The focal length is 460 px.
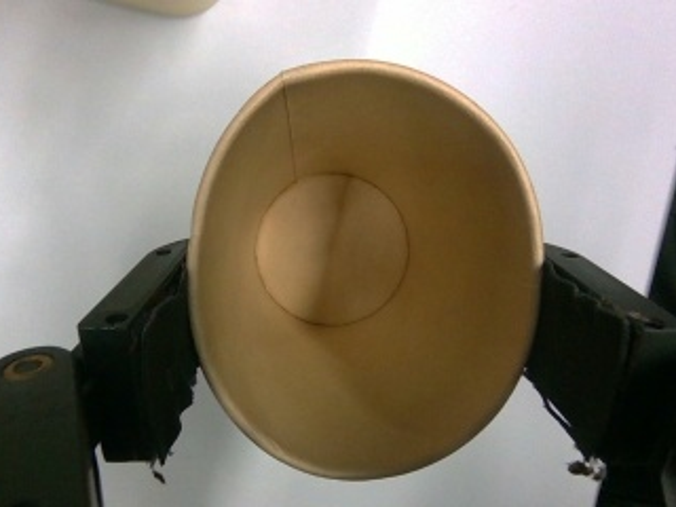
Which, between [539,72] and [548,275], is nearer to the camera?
[548,275]

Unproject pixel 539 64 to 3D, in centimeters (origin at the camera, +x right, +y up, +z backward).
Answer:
(10.0, 9.4, -23.1)

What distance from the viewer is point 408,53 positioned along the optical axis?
0.729 feet

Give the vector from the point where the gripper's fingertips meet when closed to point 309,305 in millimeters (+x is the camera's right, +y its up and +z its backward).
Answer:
(-15, -11, -49)

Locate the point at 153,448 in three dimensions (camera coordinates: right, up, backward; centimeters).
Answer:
(-2.9, -3.0, -7.0)

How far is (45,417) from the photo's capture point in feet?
0.178

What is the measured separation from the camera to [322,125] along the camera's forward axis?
0.332 ft

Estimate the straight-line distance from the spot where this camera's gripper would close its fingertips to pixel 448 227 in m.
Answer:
0.029

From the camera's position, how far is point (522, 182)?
0.084 metres

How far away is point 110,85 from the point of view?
204 mm

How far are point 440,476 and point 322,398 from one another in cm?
15.4

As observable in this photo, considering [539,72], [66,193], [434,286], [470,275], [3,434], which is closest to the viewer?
[3,434]

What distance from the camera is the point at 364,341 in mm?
142

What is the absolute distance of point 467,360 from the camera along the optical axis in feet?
0.320

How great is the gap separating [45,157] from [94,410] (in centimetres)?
17.8

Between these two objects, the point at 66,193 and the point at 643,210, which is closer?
the point at 66,193

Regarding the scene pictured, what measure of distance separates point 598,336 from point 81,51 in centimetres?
22.9

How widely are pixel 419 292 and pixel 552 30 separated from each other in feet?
0.571

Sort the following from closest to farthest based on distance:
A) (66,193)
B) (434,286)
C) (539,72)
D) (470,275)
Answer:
(470,275), (434,286), (66,193), (539,72)

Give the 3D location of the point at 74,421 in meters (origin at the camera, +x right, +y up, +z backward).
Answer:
(-0.032, -0.020, -0.054)

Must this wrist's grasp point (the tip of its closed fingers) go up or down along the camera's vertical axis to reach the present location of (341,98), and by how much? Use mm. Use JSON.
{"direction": "up", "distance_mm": 37}

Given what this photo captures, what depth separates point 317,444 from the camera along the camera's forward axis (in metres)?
0.090

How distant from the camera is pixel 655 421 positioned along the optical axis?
6.8 cm

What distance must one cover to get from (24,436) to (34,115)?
0.198 metres

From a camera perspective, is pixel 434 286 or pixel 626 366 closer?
pixel 626 366

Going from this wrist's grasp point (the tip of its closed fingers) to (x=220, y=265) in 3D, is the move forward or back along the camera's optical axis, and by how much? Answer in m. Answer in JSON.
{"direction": "back", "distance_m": 0.017}

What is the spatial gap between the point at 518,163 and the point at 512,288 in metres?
0.024
